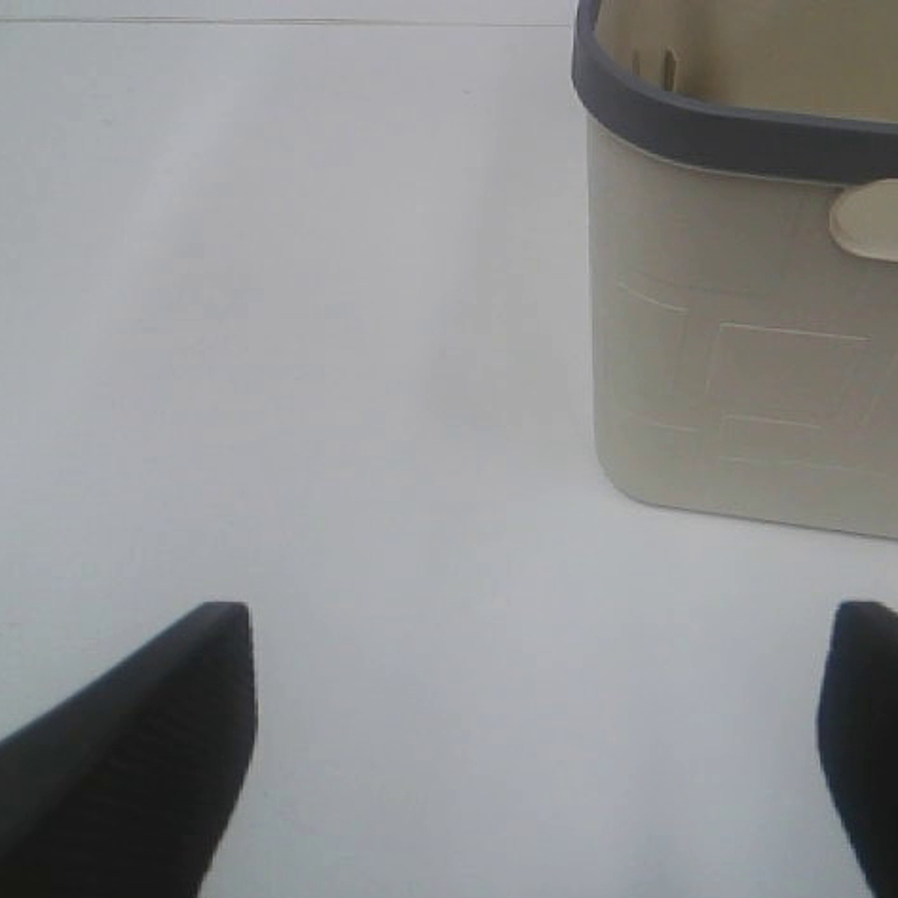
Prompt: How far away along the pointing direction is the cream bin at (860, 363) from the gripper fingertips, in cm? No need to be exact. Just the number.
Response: 20

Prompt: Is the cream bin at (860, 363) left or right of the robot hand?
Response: right

